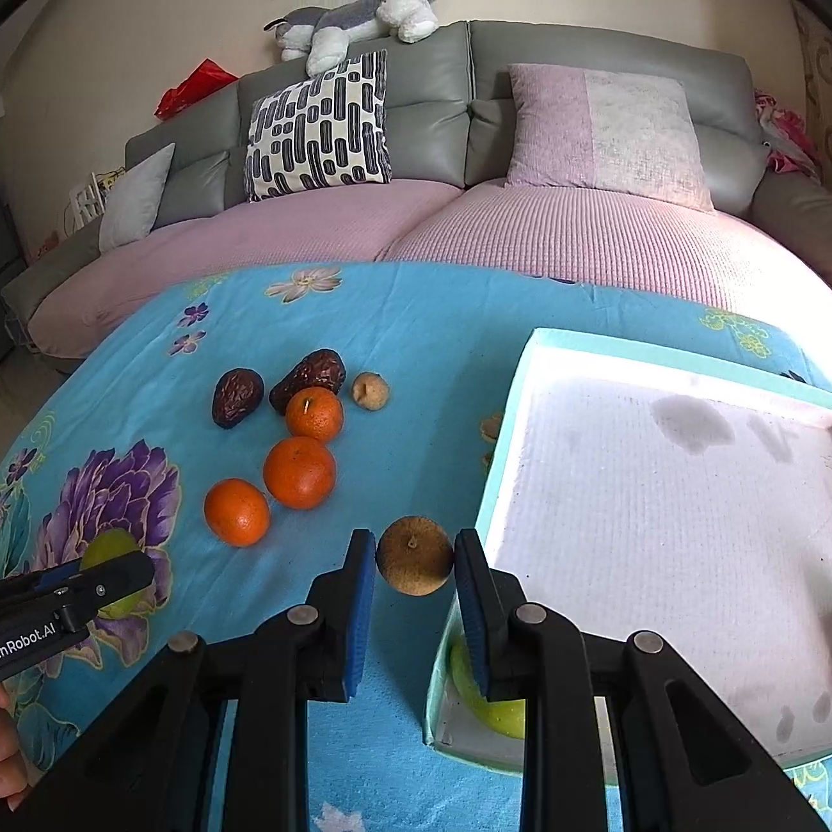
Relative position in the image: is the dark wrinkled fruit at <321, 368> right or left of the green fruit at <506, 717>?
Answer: Left
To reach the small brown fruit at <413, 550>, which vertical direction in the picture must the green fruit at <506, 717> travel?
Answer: Up
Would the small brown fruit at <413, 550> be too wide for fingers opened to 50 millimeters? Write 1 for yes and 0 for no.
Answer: 0
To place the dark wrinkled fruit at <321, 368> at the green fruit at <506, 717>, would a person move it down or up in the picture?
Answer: Down
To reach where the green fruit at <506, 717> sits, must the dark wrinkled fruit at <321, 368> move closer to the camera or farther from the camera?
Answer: Closer
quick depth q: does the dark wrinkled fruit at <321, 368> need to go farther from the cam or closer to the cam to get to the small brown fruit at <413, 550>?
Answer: Closer
